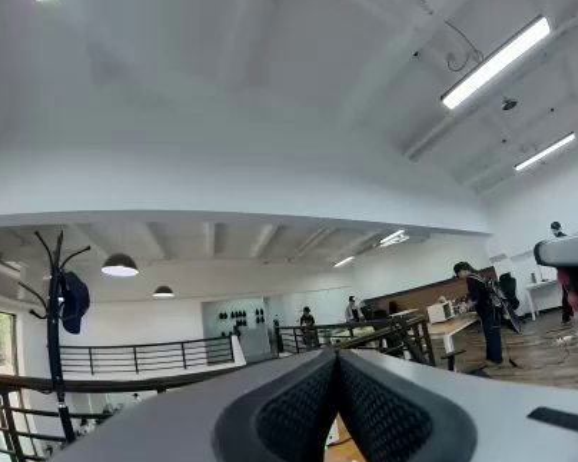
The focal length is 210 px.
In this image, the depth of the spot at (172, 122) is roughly 75.5 in.
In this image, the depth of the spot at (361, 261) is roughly 245.9 in.
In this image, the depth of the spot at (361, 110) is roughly 97.6 in.
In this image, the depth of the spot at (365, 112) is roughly 101.4 in.
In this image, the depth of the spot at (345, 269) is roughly 251.5 in.
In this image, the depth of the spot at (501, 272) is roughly 125.5 in.
